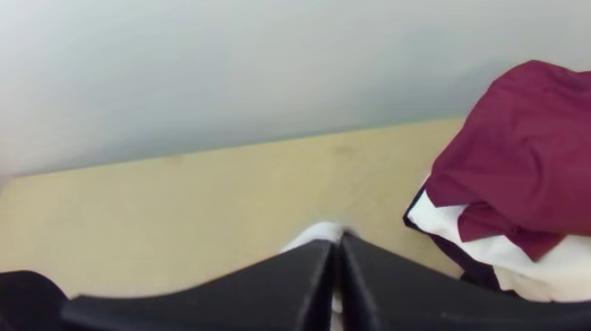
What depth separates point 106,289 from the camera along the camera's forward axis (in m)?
0.51

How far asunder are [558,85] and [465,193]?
15.4 cm

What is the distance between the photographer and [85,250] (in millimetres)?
581

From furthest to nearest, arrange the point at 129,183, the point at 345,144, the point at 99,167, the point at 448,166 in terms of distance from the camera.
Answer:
the point at 99,167 → the point at 129,183 → the point at 345,144 → the point at 448,166

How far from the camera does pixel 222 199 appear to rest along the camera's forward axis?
57.6 cm

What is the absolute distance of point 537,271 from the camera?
239mm

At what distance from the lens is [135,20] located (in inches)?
22.22

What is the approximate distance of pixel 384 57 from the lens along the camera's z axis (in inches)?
22.78

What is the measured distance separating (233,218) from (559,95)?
43.5 cm

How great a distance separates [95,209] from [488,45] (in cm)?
73.5

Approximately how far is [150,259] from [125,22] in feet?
1.23

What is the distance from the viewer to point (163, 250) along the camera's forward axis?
1.757 feet

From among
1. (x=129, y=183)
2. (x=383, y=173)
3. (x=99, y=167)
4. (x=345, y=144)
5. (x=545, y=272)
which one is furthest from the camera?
(x=99, y=167)

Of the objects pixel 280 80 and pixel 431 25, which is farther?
pixel 280 80

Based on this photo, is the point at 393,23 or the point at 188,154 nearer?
the point at 393,23

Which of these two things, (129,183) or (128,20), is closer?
(128,20)

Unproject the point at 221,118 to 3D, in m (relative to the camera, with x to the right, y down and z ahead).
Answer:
(-0.134, -0.084, 0.687)

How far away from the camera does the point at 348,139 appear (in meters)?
0.59

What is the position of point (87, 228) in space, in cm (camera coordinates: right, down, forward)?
(-37.1, 11.5, 61.5)

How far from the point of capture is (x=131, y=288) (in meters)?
0.50

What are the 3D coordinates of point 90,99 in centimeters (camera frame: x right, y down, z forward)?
(-40.7, -12.2, 68.2)

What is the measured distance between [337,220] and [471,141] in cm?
23.4

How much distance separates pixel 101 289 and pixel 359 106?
20.14 inches
